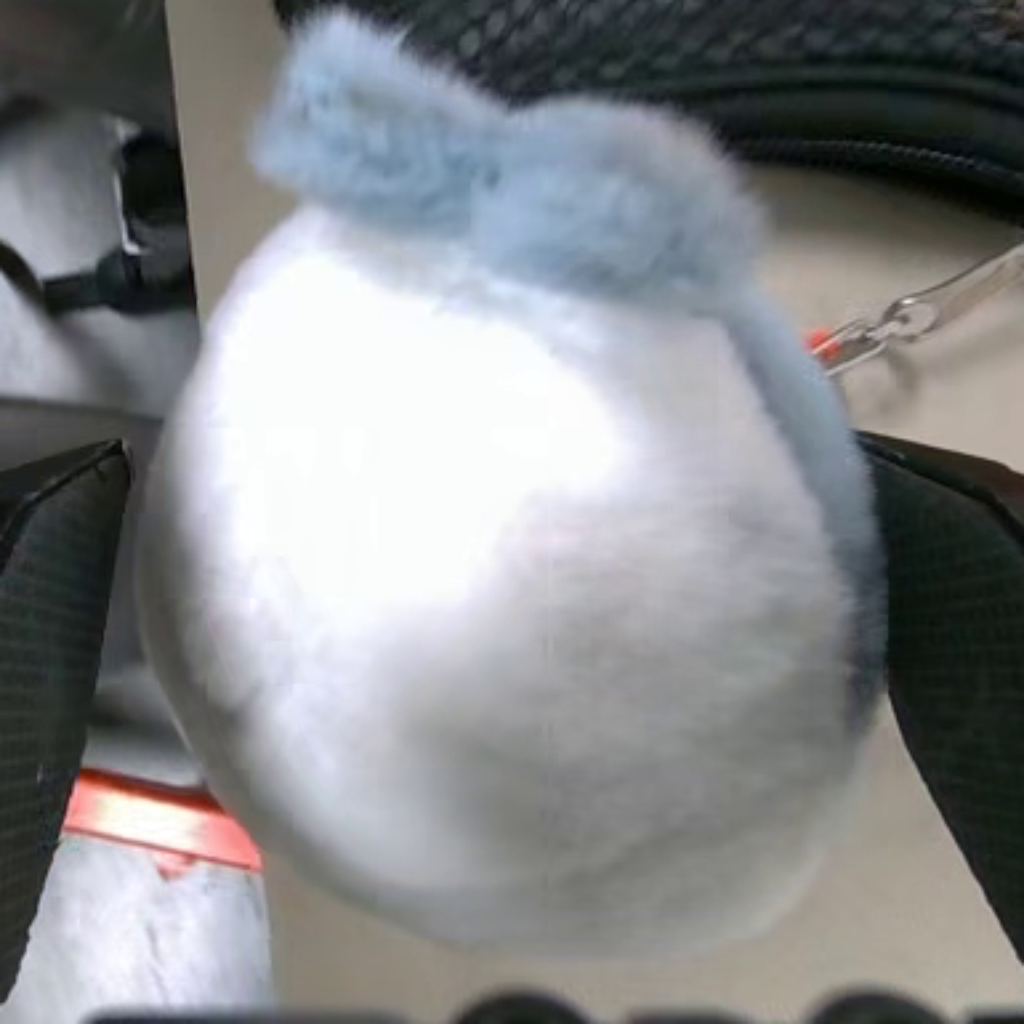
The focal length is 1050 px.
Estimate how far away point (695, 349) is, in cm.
7.8
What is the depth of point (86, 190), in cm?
89.1
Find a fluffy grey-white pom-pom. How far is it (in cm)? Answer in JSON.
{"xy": [514, 599], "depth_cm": 7.8}
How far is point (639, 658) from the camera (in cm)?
7.7
